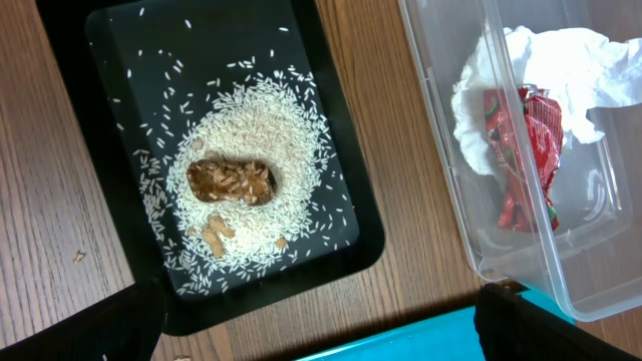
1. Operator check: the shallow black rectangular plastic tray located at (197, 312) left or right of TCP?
For the shallow black rectangular plastic tray located at (197, 312), it's left.
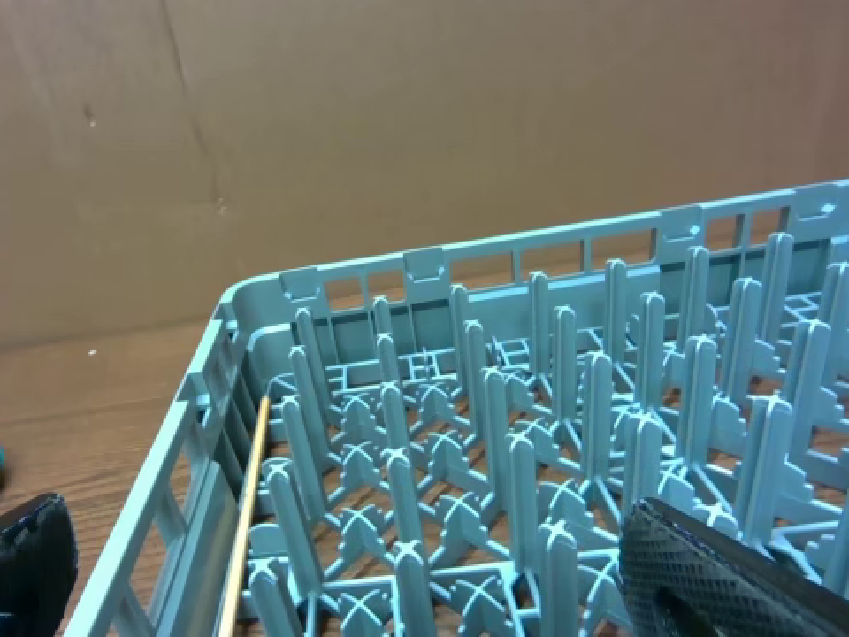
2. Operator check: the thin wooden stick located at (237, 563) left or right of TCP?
For the thin wooden stick located at (237, 563), it's left.
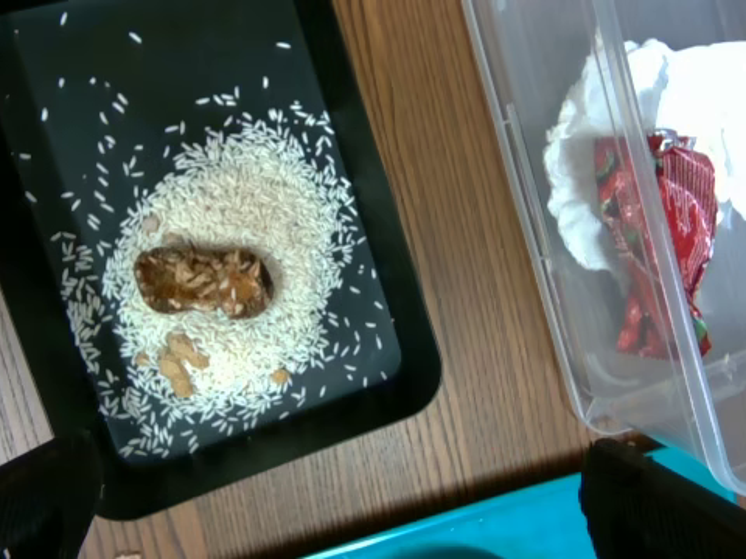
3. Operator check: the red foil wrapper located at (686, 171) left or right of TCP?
For the red foil wrapper located at (686, 171), it's right.
